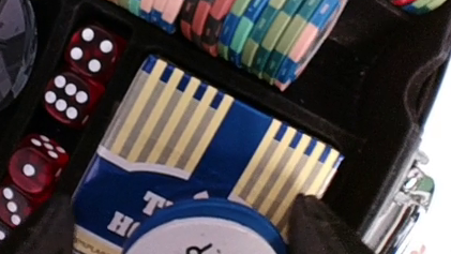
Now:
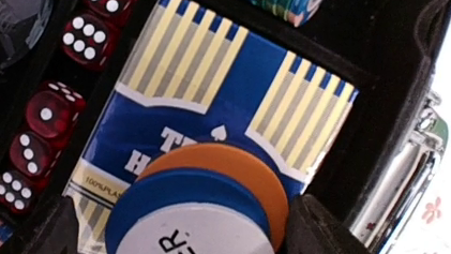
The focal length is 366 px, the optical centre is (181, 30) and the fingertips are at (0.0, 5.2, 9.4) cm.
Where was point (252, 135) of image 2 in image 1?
[235, 199]
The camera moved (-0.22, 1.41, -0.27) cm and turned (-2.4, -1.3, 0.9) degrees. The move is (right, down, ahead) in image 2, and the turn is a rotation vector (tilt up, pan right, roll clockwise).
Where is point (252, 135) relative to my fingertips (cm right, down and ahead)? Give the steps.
Match in image 1: (235, 199)
Lens distortion: too large to triangulate
Depth by eye ≈ 9.9 cm
Right of the camera ≈ 2.0 cm
Down from the camera ≈ 3.0 cm
Offset = (right, down, depth) - fingertips = (2.0, 3.0, 9.9) - (0.0, 5.2, 9.4) = (2.0, -2.2, 0.5) cm
Between the fingers? maybe
